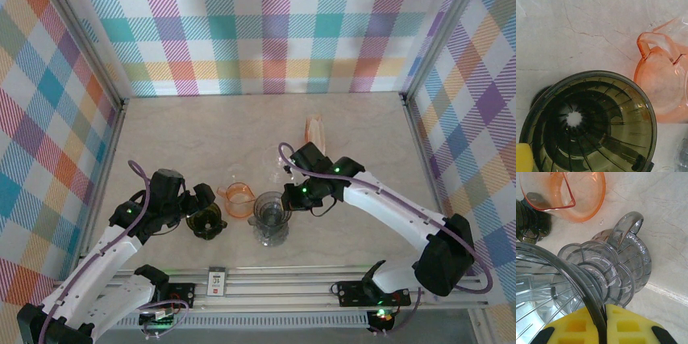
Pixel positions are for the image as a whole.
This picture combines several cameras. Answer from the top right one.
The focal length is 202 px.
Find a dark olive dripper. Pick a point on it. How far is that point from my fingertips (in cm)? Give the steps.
Where the fingertips would meet: at (632, 153), depth ≈ 9.3 cm
Dark olive dripper: at (590, 133), depth ≈ 21.3 cm
Forward = object depth - fingertip depth = 21.3 - 9.3 = 12.0 cm
Right of the fingertips ≈ -4.3 cm
Down from the fingertips ≈ 2.4 cm
Total distance = √(forward² + right² + down²) = √(12.0² + (-4.3)² + 2.4²) = 13.0 cm
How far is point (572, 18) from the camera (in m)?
0.219
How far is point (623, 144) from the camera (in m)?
0.190
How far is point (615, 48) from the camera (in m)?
0.244
